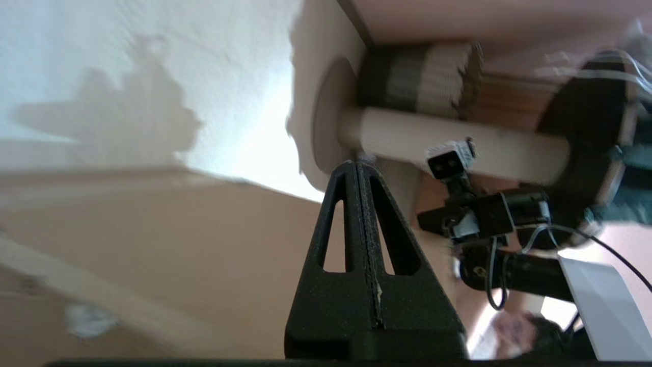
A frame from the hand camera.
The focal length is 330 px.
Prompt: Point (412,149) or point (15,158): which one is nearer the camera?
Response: point (15,158)

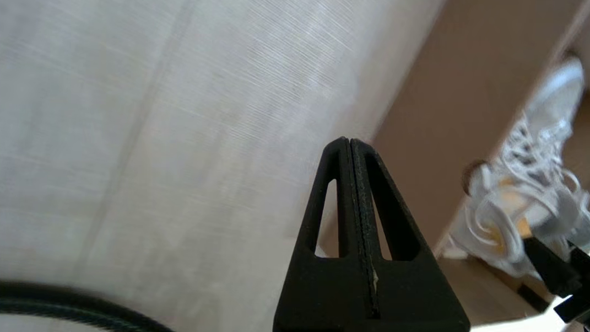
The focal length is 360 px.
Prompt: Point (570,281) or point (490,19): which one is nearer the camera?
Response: point (490,19)

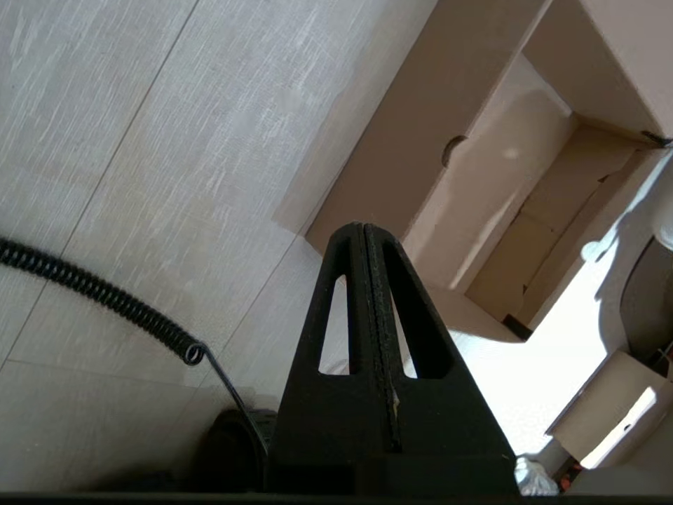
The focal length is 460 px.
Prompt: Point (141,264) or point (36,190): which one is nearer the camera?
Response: point (36,190)

